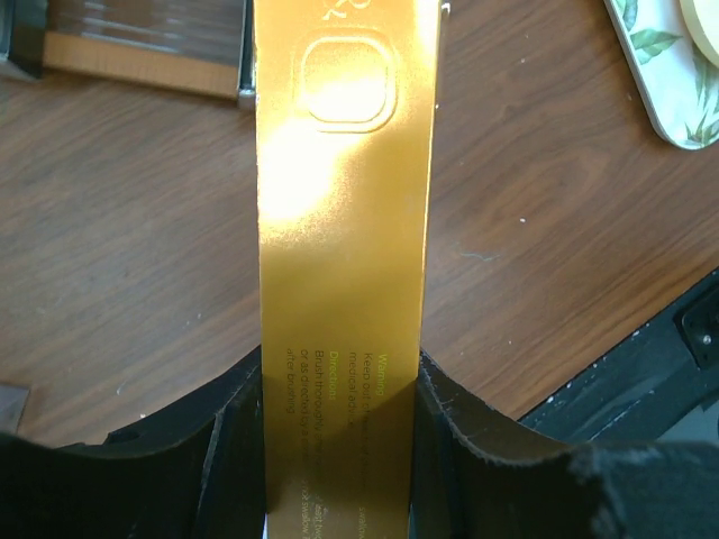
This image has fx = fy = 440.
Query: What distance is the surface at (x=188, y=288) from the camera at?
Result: 12.9 in.
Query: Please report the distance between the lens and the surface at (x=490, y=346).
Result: Its depth is about 15.7 in.
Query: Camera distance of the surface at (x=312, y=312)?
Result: 4.2 in.
